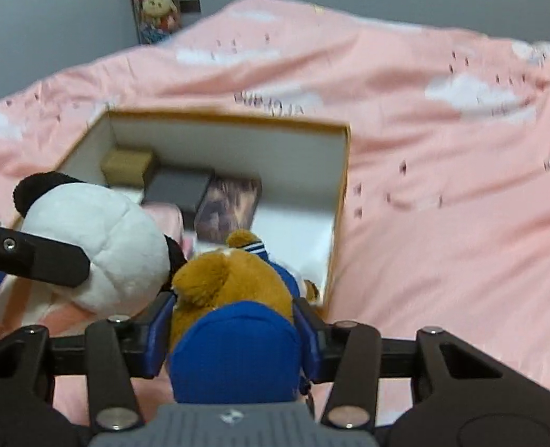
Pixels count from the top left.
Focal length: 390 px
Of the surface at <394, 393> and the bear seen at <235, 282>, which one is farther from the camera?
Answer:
surface at <394, 393>
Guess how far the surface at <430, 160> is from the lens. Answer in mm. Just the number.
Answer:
520
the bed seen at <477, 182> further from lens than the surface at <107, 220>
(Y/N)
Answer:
Y.
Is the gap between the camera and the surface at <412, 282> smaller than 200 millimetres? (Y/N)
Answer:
N.
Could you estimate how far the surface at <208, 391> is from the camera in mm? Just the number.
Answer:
107
